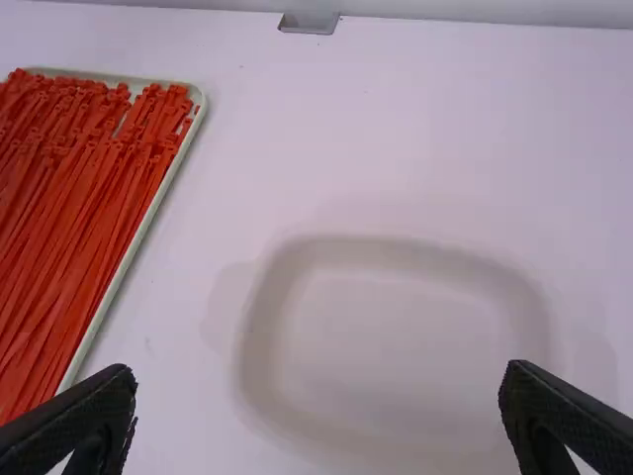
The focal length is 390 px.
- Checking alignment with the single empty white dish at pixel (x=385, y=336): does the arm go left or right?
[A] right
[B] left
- [A] right
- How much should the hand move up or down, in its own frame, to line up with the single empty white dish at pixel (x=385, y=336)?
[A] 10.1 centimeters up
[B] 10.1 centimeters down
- [B] 10.1 centimeters down
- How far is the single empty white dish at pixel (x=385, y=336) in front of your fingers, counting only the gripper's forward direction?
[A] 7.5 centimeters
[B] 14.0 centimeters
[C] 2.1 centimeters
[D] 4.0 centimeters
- [B] 14.0 centimeters
